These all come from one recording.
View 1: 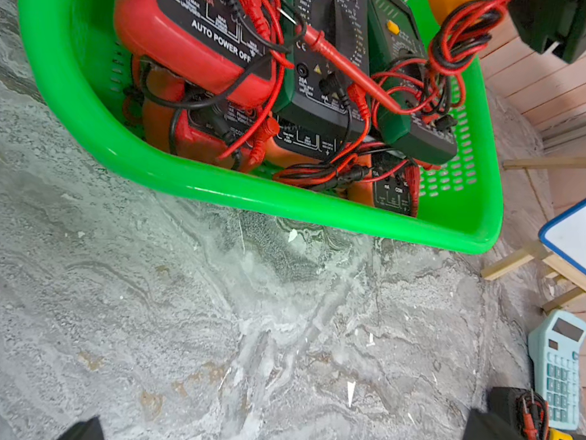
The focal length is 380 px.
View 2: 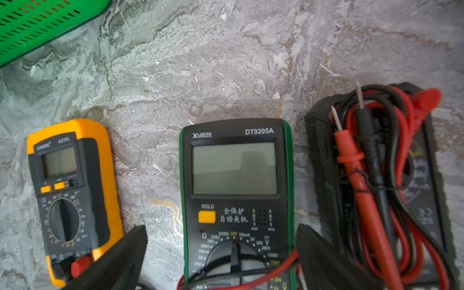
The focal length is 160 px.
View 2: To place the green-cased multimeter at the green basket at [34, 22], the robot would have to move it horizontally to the left in the image.
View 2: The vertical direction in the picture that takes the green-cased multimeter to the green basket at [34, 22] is up.
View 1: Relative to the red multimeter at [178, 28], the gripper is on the right.
